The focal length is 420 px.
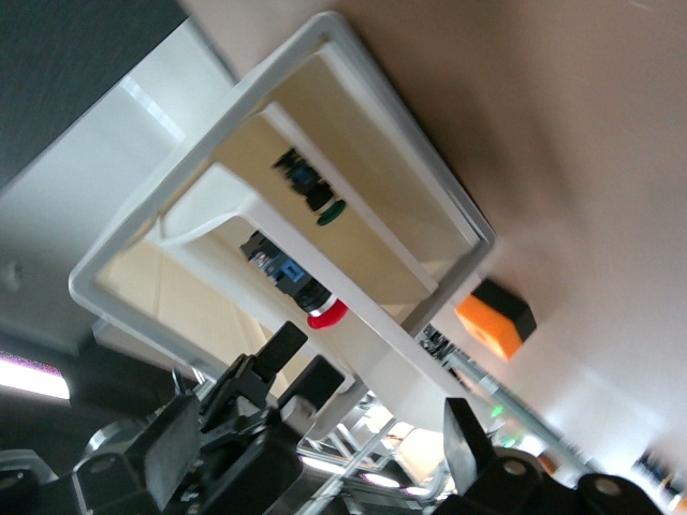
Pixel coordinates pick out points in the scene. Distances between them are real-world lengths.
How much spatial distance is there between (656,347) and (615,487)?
337 mm

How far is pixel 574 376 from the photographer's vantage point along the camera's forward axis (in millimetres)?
618

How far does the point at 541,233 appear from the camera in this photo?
358 mm

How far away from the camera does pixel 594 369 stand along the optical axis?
530mm

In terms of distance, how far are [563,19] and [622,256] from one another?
0.590 feet

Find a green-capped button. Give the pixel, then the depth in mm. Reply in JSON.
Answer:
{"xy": [330, 212], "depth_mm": 410}

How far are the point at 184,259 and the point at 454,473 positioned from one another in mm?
265

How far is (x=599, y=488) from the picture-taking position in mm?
95

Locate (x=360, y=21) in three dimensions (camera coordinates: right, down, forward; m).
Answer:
(0.010, -0.184, 0.317)

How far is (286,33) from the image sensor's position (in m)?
0.44

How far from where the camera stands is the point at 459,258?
453 millimetres

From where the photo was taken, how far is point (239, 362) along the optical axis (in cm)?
35.0

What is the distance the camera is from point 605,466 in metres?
1.02

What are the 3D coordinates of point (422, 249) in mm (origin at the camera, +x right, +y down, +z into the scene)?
(88, -15, 485)

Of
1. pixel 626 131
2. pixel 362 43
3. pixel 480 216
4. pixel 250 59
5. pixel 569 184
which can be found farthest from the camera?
pixel 250 59

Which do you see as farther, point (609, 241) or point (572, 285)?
point (572, 285)

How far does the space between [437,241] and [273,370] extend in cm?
23.6

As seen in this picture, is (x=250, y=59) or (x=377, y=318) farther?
(x=250, y=59)
